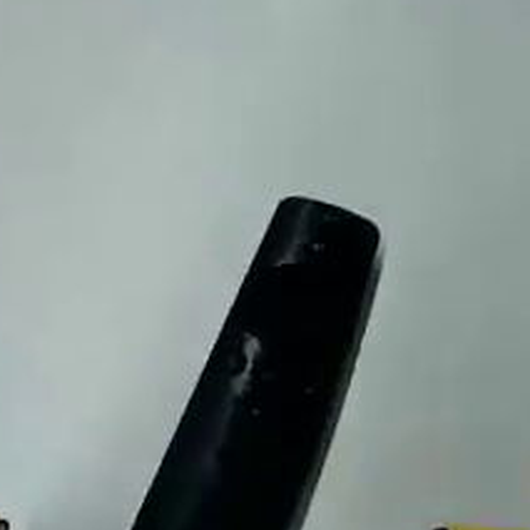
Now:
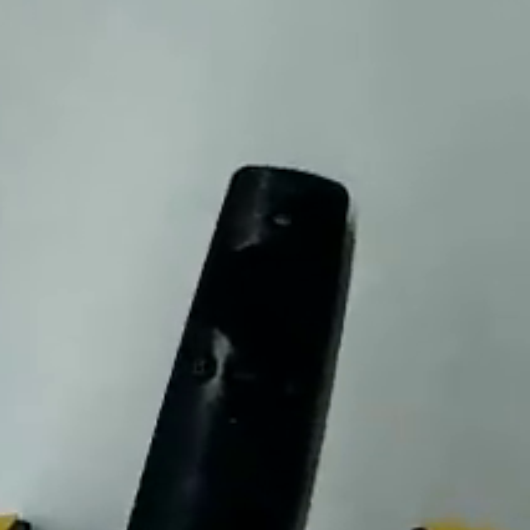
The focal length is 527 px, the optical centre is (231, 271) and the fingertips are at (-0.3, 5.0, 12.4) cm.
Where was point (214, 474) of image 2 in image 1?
[230, 461]
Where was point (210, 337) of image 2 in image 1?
[242, 338]
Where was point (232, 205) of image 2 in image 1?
[275, 229]
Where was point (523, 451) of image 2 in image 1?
[521, 476]
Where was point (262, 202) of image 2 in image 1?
[302, 229]
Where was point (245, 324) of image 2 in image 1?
[274, 331]
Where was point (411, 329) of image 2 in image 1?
[425, 354]
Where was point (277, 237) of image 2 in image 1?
[311, 260]
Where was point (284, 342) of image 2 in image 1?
[308, 349]
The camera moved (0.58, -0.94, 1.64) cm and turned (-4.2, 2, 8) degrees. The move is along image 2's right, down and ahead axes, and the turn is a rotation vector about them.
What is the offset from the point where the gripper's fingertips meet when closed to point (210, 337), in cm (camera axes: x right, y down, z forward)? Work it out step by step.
In image 1: (242, 338)
Lens distortion: small
With the camera's turn undone = (242, 338) rotated by (4.2, -2, -8) degrees = (230, 298)
Disparity in y = 298 - 337 = -39 px
Pixels from centre = 298 - 271 = 27 px
Depth = (focal length * move down - pixels from centre * move ahead) / disparity = (527 * (-0.94) - 27 * 1.64) / (-39) = (-495.38 - 44.28) / (-39) = -539.66 / (-39) = 13.8 cm
Right of the camera = (x - centre x) * depth / focal length = (210 - 231) * 13.8 / 527 = -0.5 cm
Down from the camera = (y - centre y) * depth / focal length = (337 - 271) * 13.8 / 527 = 1.7 cm
From the fingertips = (right, down, depth) - fingertips = (-0.5, 1.7, 13.8) - (-0.3, 5.0, 12.4) = (-0.2, -3.3, 1.4) cm
Between the fingers? no
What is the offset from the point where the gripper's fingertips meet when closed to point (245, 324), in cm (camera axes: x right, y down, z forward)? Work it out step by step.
In image 1: (274, 331)
Lens distortion: small
With the camera's turn undone = (274, 331) rotated by (4.2, -2, -8) degrees = (261, 287)
Disparity in y = 287 - 324 = -37 px
Pixels from centre = 287 - 271 = 16 px
Depth = (focal length * move down - pixels from centre * move ahead) / disparity = (527 * (-0.94) - 16 * 1.64) / (-37) = (-495.38 - 26.24) / (-37) = -521.62 / (-37) = 14.1 cm
Right of the camera = (x - centre x) * depth / focal length = (245 - 231) * 14.1 / 527 = 0.4 cm
Down from the camera = (y - centre y) * depth / focal length = (324 - 271) * 14.1 / 527 = 1.4 cm
From the fingertips = (right, down, depth) - fingertips = (0.4, 1.4, 14.1) - (-0.3, 5.0, 12.4) = (0.7, -3.6, 1.7) cm
Between the fingers? no
